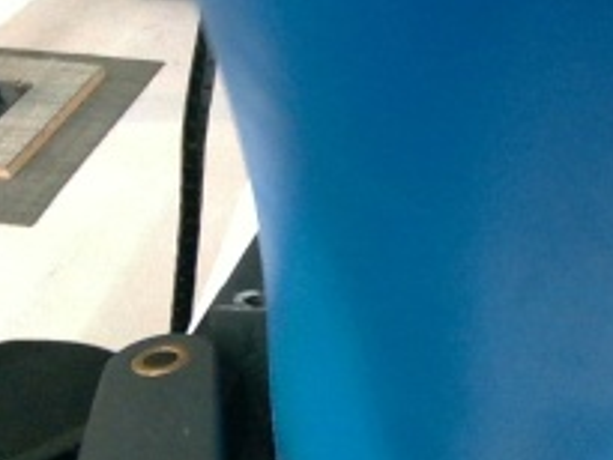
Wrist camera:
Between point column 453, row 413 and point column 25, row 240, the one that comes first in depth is point column 453, row 413.
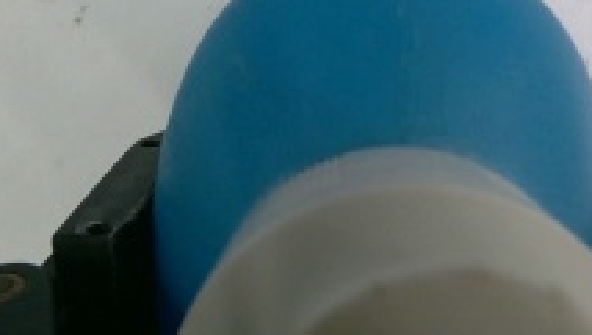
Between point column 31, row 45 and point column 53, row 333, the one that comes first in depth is point column 53, row 333.
